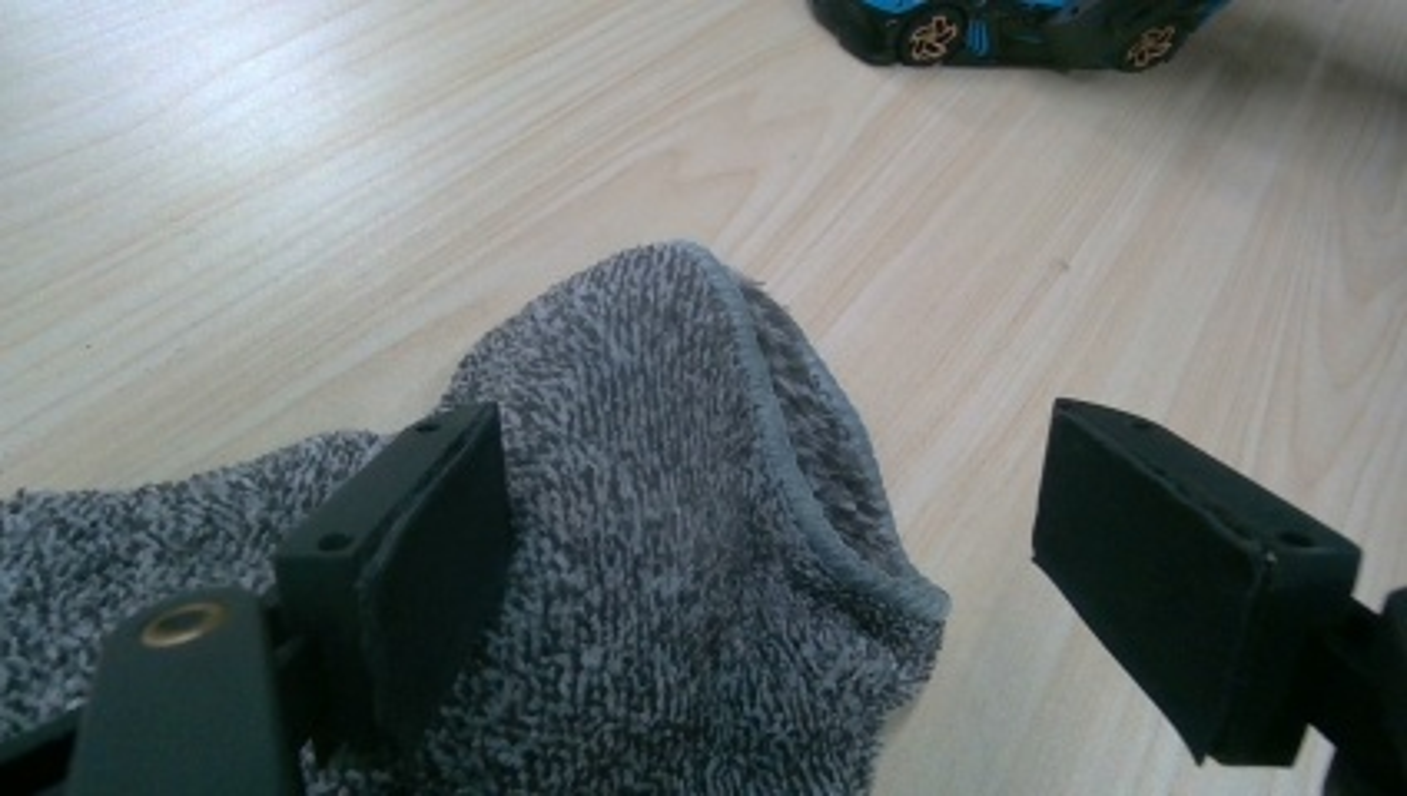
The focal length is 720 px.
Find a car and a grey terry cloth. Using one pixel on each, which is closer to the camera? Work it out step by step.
Car: at (1066, 34), depth ~ 24.7 cm
Grey terry cloth: at (701, 661), depth ~ 10.5 cm
Comparison: 10.5 < 24.7
Answer: grey terry cloth
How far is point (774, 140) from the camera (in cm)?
21.9
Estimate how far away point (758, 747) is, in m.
0.108
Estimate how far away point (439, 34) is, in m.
0.222
